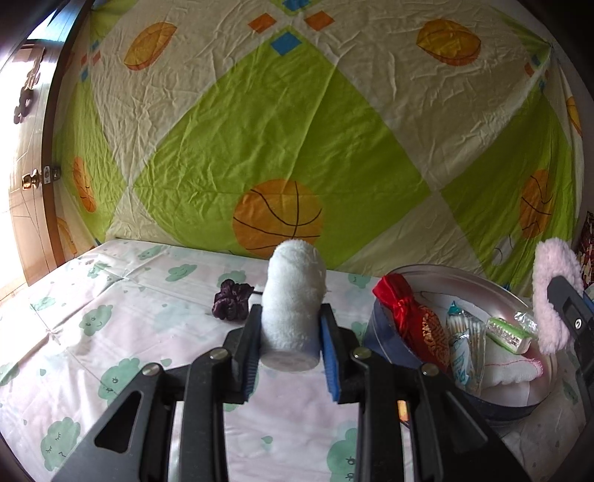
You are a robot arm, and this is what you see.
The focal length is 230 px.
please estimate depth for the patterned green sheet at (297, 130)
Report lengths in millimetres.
290 mm.
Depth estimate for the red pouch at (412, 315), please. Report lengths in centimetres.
About 17.6 cm from the camera.
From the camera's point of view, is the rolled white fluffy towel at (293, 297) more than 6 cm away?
yep
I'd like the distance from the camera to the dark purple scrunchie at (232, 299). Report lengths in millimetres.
Close to 270 mm.
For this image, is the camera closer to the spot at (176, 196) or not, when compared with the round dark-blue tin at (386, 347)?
nope
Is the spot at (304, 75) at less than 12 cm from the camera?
nope
